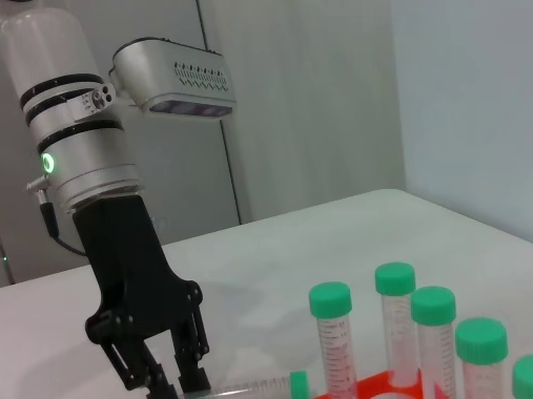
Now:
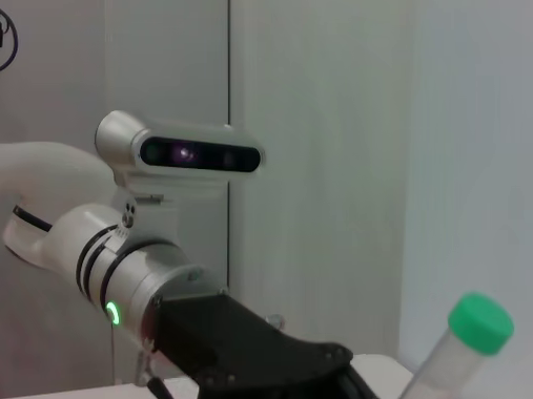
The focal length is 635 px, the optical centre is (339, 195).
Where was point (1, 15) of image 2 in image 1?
out of view
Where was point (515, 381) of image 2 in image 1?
[522, 177]
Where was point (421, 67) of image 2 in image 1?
out of view
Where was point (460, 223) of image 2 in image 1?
[448, 28]
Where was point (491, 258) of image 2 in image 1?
[484, 57]
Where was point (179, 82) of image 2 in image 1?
out of view
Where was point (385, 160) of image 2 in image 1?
out of view
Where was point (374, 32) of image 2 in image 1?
out of view
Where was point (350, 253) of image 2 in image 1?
[342, 102]
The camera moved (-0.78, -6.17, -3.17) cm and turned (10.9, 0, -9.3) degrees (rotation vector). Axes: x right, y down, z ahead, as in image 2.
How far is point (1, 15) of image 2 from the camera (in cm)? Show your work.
In image 1: out of view, so can't triangulate
Depth ≈ 177.0 cm
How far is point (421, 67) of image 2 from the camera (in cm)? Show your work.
In image 1: out of view, so can't triangulate
Depth ≈ 85.8 cm
